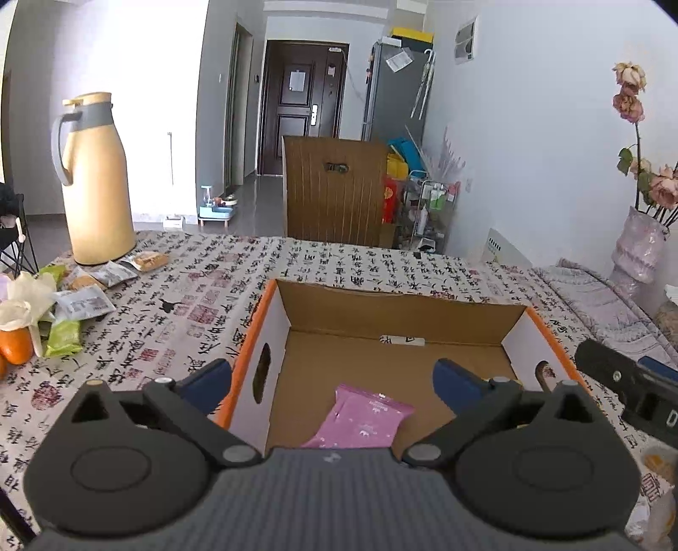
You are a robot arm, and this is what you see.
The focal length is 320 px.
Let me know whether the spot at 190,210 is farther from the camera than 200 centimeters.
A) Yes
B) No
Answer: A)
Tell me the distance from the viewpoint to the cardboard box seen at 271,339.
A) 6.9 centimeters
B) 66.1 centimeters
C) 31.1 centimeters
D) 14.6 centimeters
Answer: C)
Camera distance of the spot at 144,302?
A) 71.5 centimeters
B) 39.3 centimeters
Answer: B)
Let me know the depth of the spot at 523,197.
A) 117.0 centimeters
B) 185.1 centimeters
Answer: A)
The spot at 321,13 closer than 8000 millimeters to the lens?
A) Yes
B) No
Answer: A)
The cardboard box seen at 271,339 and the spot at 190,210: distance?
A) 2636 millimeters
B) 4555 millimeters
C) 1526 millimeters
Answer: A)
